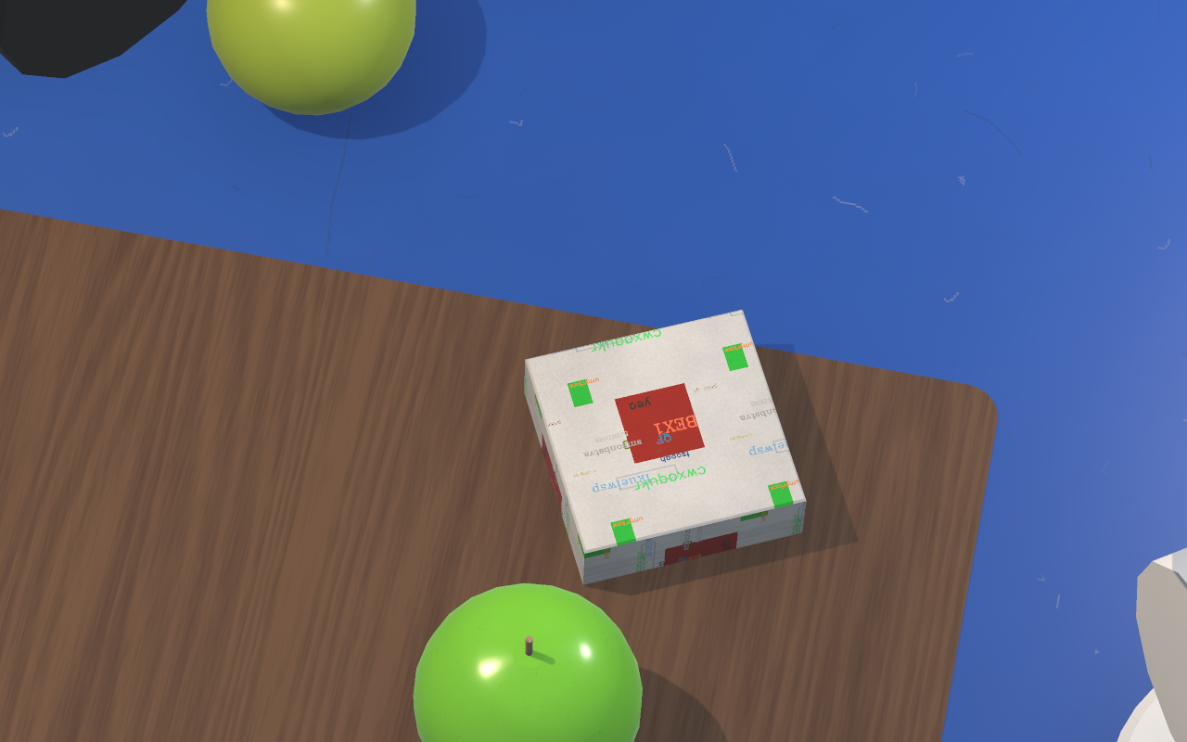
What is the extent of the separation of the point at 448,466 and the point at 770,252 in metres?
0.149

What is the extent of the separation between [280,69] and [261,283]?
0.079m

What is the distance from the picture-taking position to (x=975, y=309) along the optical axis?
69.20 inches

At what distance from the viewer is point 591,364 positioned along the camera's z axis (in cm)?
171.2

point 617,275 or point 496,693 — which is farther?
point 617,275

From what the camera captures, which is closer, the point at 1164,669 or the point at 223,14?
the point at 1164,669

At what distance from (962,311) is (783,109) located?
4.24 inches

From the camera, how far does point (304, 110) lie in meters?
1.763

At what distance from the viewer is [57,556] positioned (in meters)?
1.700

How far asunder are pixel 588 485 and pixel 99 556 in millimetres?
176

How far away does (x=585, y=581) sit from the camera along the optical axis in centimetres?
169.6

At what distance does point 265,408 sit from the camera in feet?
5.678

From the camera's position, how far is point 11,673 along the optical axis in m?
1.677

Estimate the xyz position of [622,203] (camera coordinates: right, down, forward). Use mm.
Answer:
(11, -62, 1776)

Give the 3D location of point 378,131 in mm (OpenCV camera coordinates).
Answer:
(-80, -90, 1789)

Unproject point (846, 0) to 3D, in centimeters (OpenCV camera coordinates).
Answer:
(9.6, -14.1, 182.2)

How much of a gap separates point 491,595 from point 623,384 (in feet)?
0.384

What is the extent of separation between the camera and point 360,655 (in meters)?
1.684

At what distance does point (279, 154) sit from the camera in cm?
178.3

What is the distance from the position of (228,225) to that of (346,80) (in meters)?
0.072
